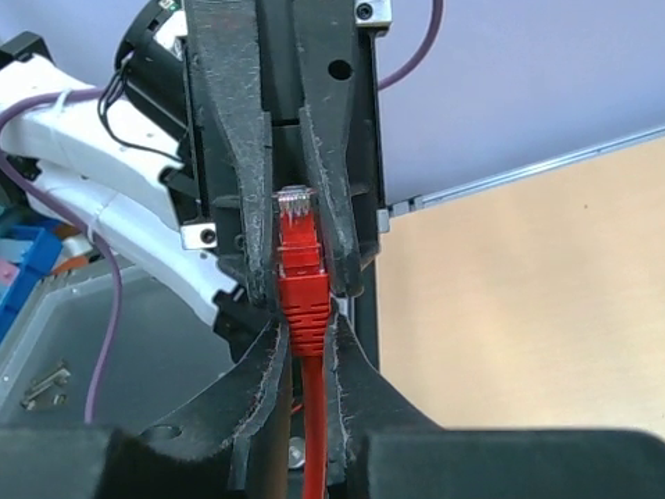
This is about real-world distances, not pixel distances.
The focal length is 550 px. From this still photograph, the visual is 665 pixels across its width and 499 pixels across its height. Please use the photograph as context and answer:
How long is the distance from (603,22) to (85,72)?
1.927 ft

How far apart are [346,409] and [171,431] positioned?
0.085 feet

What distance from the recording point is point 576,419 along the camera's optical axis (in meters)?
0.420

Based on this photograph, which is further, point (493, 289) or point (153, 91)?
point (493, 289)

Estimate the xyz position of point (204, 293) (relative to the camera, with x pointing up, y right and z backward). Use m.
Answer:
(-0.036, -0.104, -0.447)

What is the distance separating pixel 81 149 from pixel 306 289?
0.297 m

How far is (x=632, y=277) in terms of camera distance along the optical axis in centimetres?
49.0

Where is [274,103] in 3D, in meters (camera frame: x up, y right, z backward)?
(0.052, -0.021, -0.198)

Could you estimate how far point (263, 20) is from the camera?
195 millimetres

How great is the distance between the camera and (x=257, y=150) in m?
0.155

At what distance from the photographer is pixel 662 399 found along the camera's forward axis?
40.5 centimetres

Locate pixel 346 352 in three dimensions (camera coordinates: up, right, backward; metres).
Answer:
(-0.021, 0.003, -0.113)

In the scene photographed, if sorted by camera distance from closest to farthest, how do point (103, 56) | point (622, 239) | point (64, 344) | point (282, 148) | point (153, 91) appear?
point (282, 148), point (153, 91), point (622, 239), point (103, 56), point (64, 344)

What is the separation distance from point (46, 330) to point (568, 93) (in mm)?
797

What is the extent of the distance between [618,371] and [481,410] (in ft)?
0.370

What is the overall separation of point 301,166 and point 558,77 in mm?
537

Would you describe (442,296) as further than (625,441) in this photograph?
Yes

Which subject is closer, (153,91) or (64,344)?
(153,91)

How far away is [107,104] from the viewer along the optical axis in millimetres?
365

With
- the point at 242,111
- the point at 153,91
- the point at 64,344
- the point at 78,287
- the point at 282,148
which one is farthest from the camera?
the point at 78,287

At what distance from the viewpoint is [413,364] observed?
0.519m

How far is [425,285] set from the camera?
586 millimetres

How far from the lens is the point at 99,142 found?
1.176 ft
